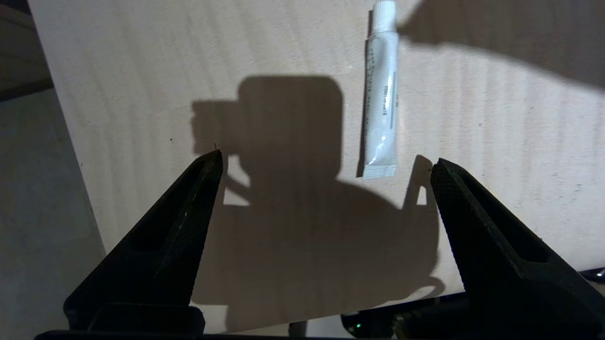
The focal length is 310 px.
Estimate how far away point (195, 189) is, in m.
0.100
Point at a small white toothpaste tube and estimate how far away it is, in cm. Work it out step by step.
Pixel: (381, 62)
Edge pixels: (366, 89), (396, 90)
Apparent size = sqrt((396 - 366)**2 + (90 - 89)**2) = 30 px
True size ~ 1.3 cm
Depth = focal length * true size / apparent size = 310 * 1.3 / 30 = 13.4 cm
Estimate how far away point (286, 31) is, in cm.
13.4
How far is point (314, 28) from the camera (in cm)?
13.3
